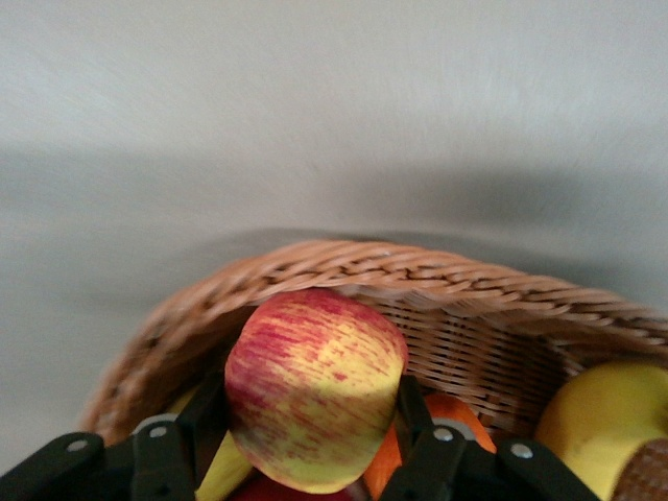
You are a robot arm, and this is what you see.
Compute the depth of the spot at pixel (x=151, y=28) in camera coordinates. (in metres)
The estimated depth of the spot at pixel (x=151, y=28) from the camera is 0.190 metres.

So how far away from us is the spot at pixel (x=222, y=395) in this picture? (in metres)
As far as I can tell, the spot at pixel (x=222, y=395) is 0.148 metres from the camera.

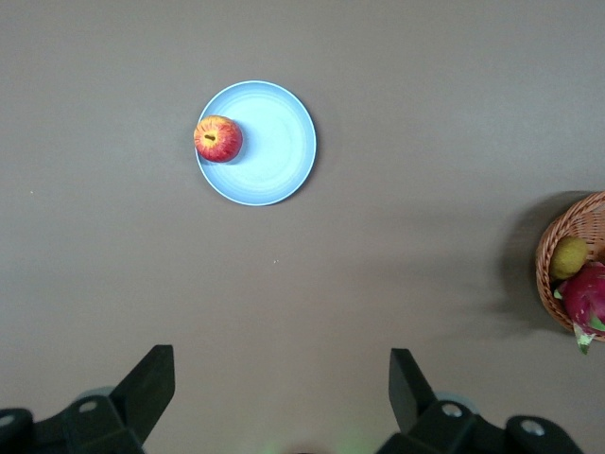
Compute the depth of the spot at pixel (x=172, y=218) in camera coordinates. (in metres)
The estimated depth of the spot at pixel (x=172, y=218) from the camera is 0.650 metres.

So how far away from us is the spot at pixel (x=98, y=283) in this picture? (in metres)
As far as I can tell, the spot at pixel (x=98, y=283) is 0.677 metres from the camera.

